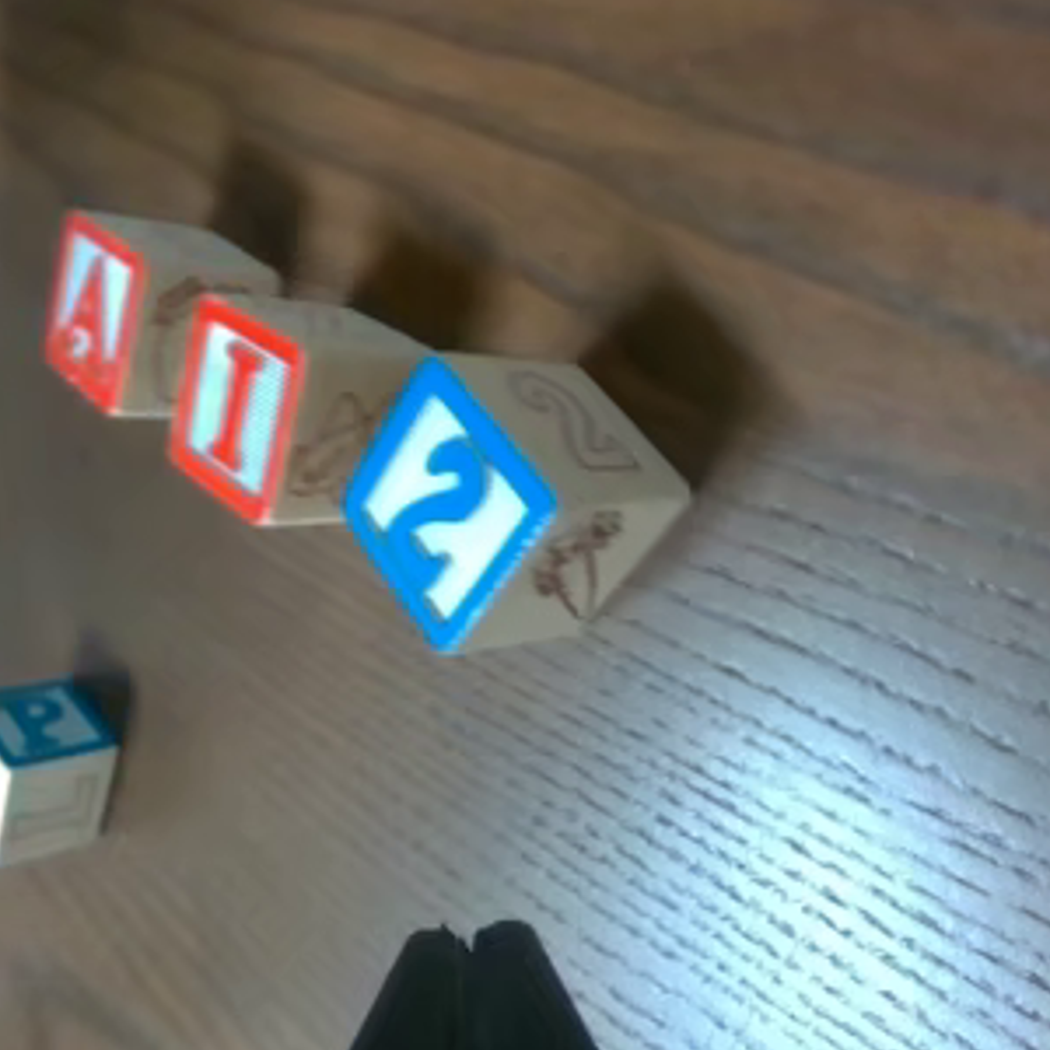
Would a 9.5 centimetres slot accommodate the block at (516, 498) widthwise? Answer yes or no. yes
Judging from the image, how far is the block at (516, 498) from the cube at (299, 369) (cm)? Just the number. 4.6
